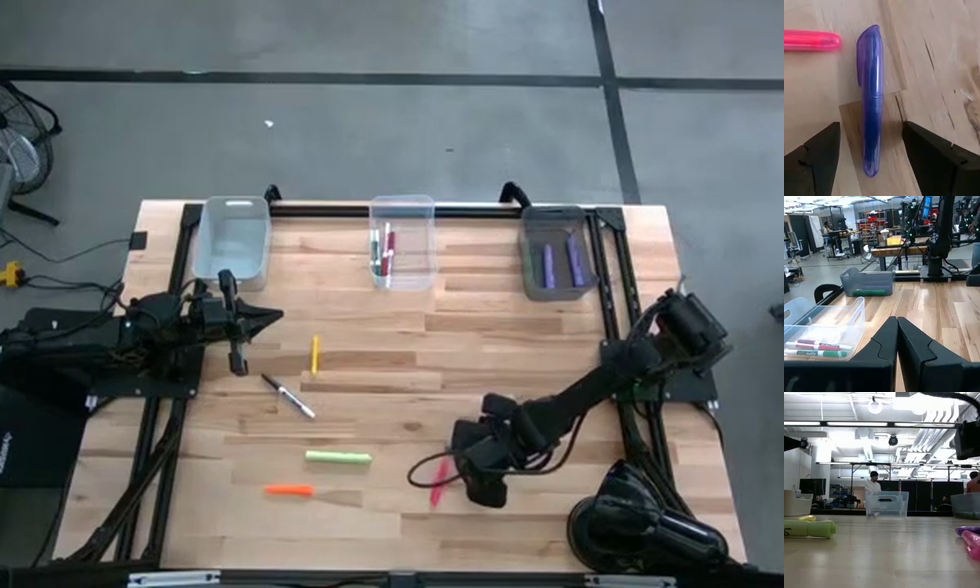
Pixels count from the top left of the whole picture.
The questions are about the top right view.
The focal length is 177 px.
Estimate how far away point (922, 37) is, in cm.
9.9
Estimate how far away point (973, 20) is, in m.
0.10
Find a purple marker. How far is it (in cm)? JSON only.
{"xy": [870, 98], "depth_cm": 9.1}
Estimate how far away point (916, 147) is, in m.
0.09
